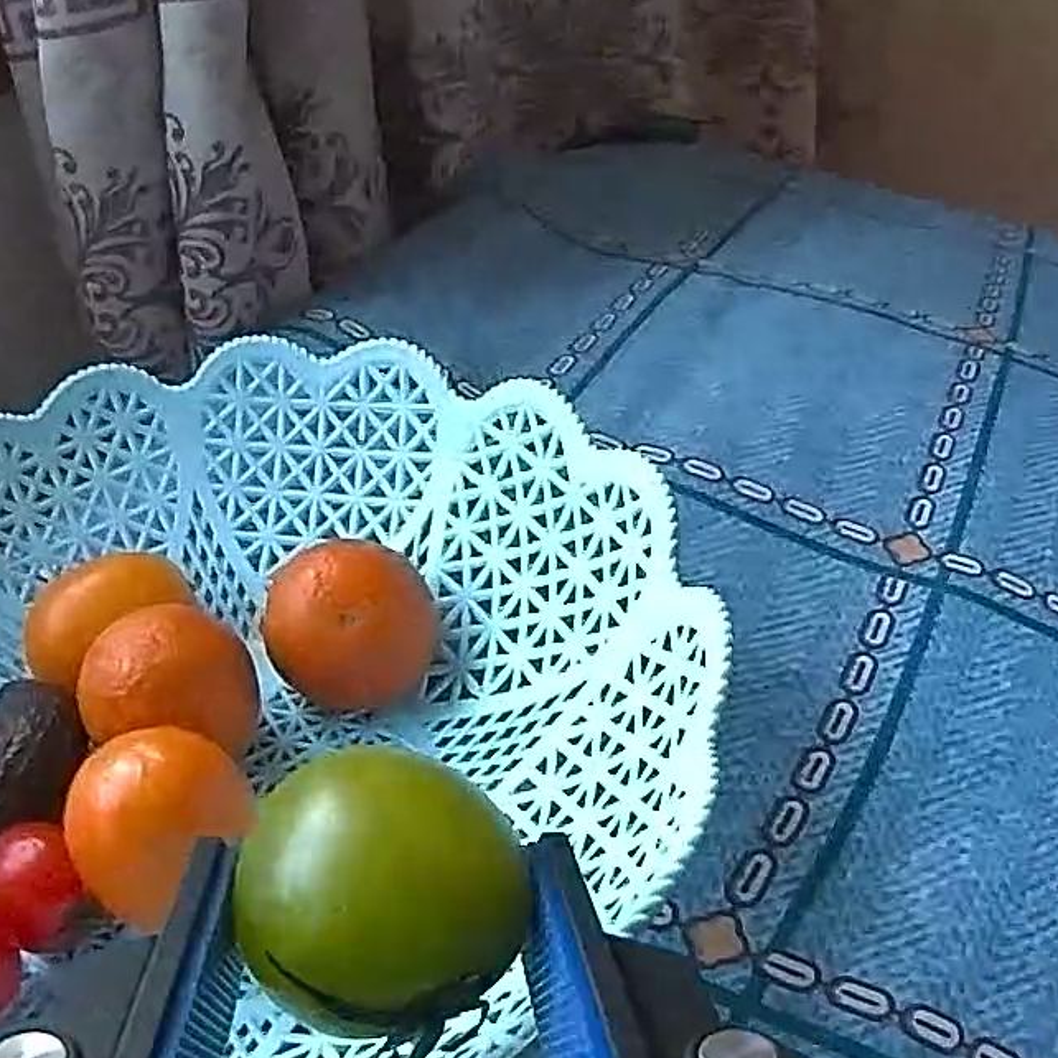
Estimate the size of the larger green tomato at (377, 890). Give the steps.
Physical size ≈ 3.2 cm
Edge pixels: (273, 995), (477, 791)
Size in the image = √((477 − 273)² + (995 − 791)²) = 288 px
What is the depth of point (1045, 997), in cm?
16.0
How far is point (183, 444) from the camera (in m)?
0.268
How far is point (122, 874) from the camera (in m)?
0.176
